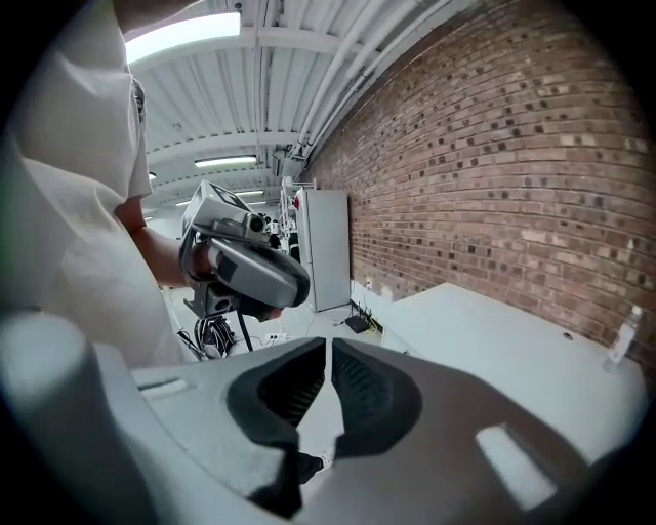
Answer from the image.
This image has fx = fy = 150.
From where the camera stands, is point (x=273, y=192) or point (x=189, y=258) closer?

Point (x=189, y=258)

Which of these is closer to the viewer: point (x=239, y=139) or point (x=380, y=323)?

Point (x=380, y=323)

How far is point (x=282, y=195) from where the picture was taken? Roughly is fine.

3.4 m

